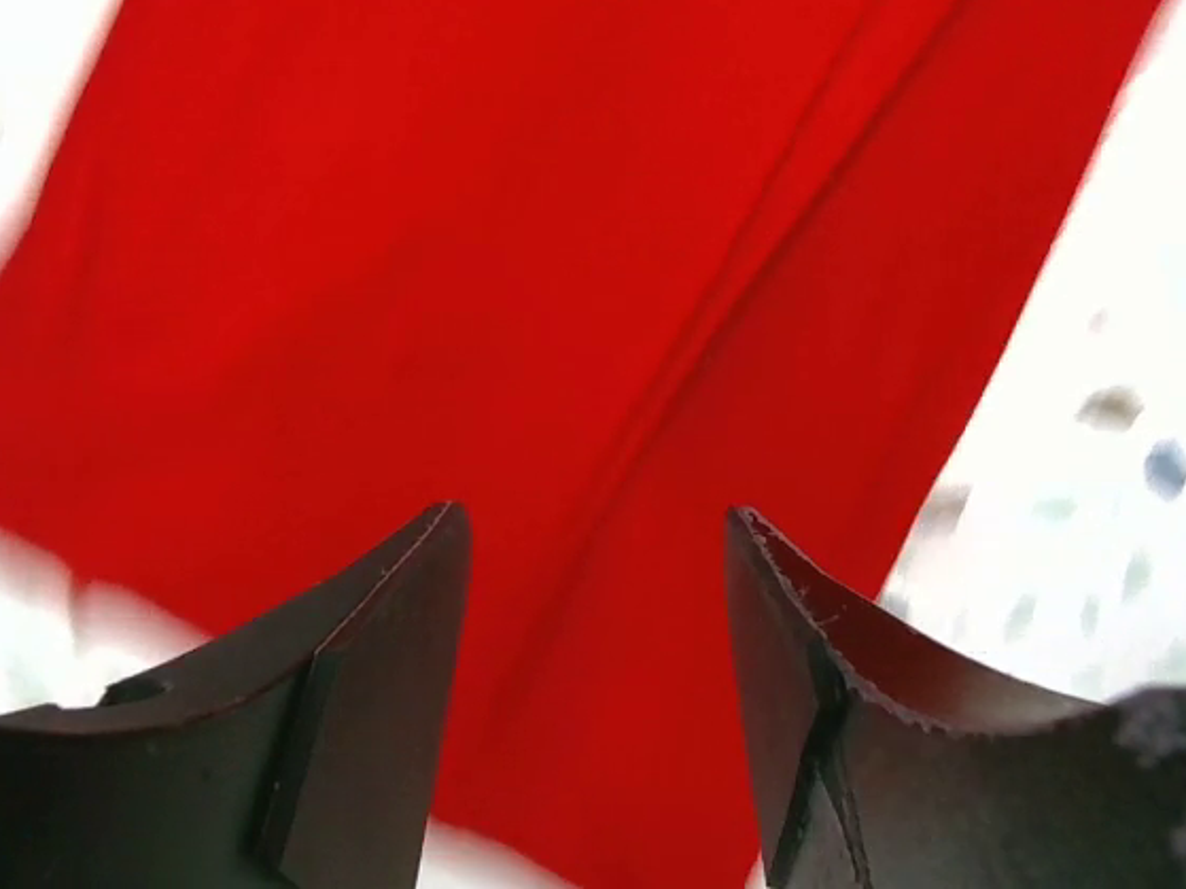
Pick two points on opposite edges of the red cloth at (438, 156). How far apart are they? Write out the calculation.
Physical size ≈ 32.4 cm
Edges: (124, 6), (968, 409)
Apparent size = √((968 − 124)² + (409 − 6)²) = 935 px
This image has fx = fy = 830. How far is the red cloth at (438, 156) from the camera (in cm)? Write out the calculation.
Depth = focal length × physical size ÷ apparent size = 830 × 32.4 ÷ 935 = 28.8 cm
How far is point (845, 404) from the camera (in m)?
0.270
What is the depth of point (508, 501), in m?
0.279
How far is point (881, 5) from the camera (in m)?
0.268
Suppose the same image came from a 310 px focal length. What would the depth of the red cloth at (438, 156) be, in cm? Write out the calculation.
Depth = focal length × physical size ÷ apparent size = 310 × 32.4 ÷ 935 = 10.7 cm
